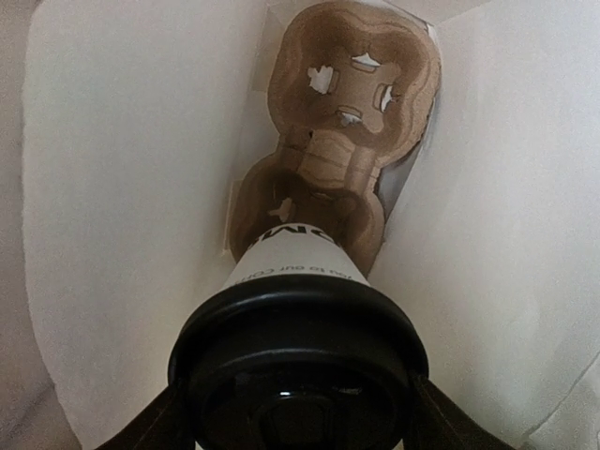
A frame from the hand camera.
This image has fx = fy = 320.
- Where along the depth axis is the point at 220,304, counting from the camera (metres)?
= 0.085
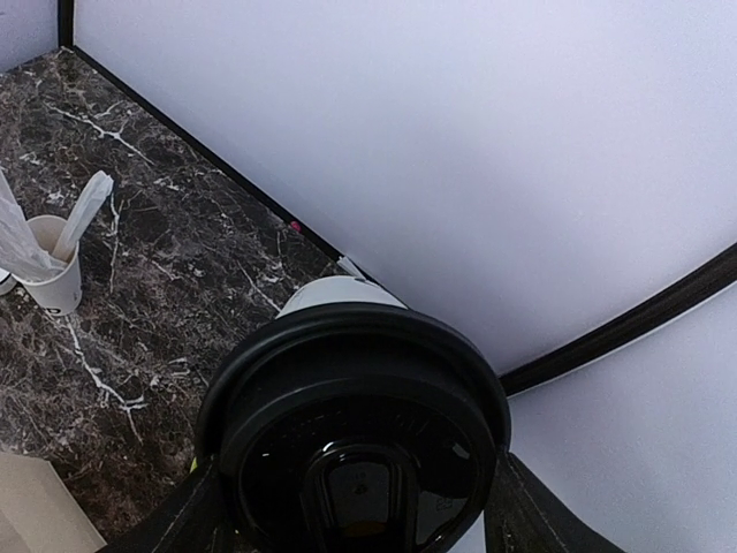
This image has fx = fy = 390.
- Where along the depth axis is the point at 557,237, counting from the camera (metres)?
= 0.464
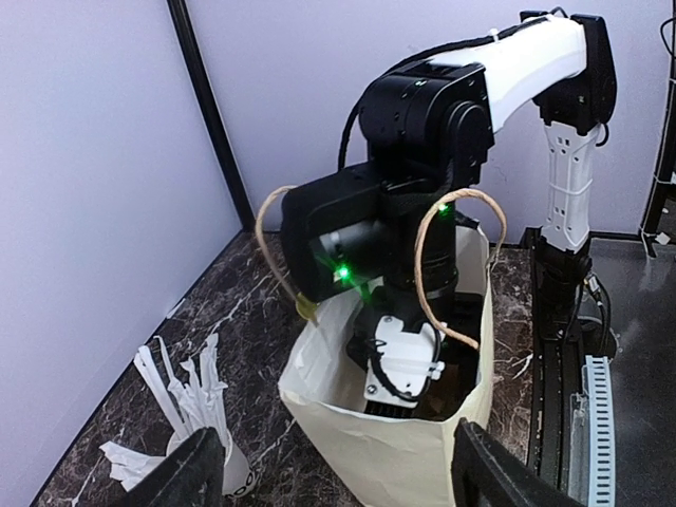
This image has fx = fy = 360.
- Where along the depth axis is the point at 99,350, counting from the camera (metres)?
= 0.592
